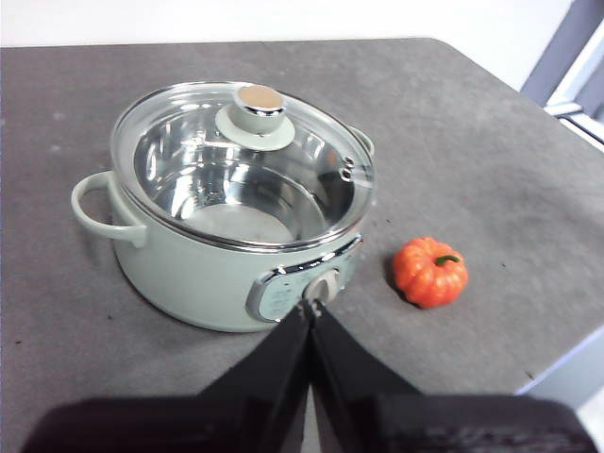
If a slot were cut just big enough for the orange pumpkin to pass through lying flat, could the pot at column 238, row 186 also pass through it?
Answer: No.
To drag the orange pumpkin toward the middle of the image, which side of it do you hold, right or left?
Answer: Left.
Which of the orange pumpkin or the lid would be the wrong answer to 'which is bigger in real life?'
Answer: The orange pumpkin.
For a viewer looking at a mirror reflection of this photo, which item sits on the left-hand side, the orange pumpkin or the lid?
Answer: The orange pumpkin.
